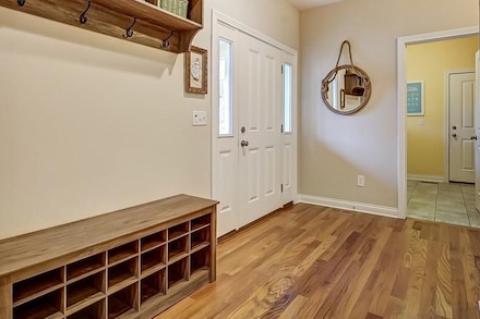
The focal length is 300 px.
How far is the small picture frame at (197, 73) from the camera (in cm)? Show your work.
Edge pixels: (196, 46), (196, 94)
True size ≈ 38.0 cm
Apparent size = 94 - 46 = 48 px
Distance = focal length × true size / apparent size = 300 × 38.0 / 48 = 237.5 cm
